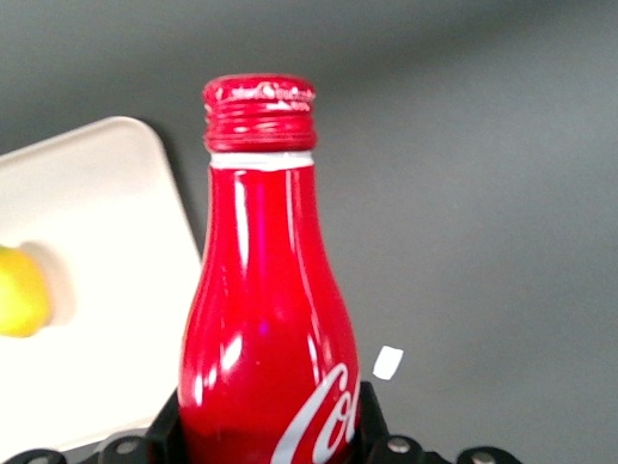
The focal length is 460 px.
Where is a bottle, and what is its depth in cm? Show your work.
Location: (270, 365)
Opposite edges: (193, 303), (343, 303)
Size in pixels = 343 - 193 = 150 px
Physical size ~ 4.0 cm
Depth = focal length * physical size / size in pixels = 460 * 4.0 / 150 = 12.3 cm
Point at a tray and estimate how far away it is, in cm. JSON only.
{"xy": [86, 197], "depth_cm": 40.7}
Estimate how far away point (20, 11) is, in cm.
40.0
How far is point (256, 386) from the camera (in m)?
0.113
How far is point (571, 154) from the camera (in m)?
0.388
